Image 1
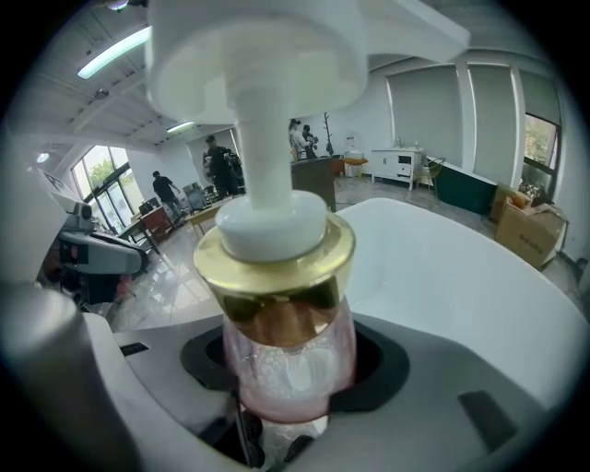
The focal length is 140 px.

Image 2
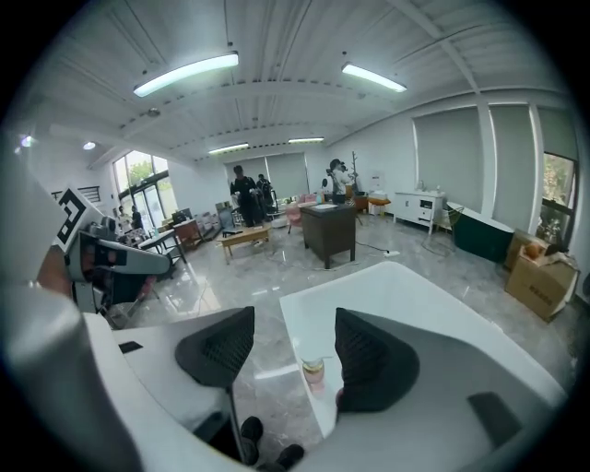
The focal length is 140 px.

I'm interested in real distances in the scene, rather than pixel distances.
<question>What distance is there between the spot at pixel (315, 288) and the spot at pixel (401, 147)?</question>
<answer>4.20 metres</answer>
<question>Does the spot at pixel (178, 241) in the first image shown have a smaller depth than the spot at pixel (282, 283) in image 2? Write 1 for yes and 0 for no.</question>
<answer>0</answer>
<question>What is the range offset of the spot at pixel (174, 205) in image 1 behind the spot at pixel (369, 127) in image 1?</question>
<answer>0.82 metres</answer>
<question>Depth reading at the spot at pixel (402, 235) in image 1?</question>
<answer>0.58 metres</answer>
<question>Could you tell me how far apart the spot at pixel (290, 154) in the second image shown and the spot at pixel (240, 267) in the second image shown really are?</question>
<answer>4.89 metres</answer>
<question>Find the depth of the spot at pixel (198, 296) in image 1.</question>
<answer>1.13 metres</answer>
